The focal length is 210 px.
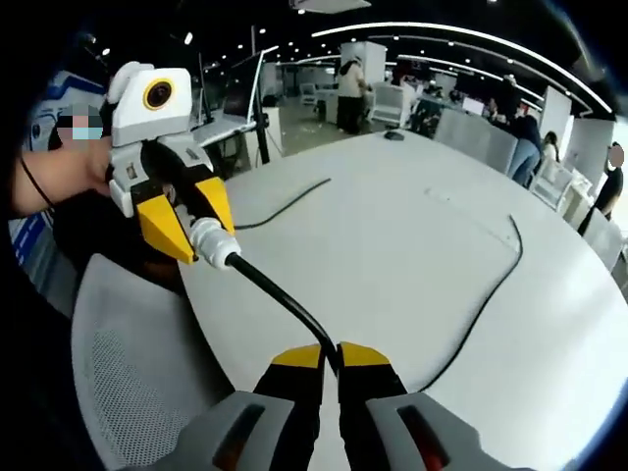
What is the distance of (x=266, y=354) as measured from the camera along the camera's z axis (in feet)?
0.76

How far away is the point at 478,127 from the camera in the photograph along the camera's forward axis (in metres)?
0.71

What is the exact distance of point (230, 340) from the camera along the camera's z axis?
0.24 m

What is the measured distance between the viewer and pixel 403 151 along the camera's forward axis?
0.72m

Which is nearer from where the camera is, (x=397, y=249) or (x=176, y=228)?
(x=176, y=228)

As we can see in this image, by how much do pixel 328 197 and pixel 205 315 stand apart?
355mm

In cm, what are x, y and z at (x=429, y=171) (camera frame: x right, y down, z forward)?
(35.3, -24.4, 59.9)

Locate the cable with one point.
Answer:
[282, 296]

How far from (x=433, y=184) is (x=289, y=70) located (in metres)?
5.47

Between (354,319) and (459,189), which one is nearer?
(354,319)

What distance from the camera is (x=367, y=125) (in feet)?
9.76

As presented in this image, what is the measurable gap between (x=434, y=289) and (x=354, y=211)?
9.04 inches

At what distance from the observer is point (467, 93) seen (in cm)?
213.2

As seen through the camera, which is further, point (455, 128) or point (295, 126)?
point (295, 126)

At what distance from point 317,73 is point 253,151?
404.4 centimetres

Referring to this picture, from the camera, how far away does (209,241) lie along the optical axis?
0.10m

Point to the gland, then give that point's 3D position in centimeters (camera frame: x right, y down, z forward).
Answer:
[213,242], at (-5.6, -0.1, 9.6)

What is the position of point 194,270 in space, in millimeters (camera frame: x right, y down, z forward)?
(-236, 47, 327)

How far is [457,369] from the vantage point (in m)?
0.20
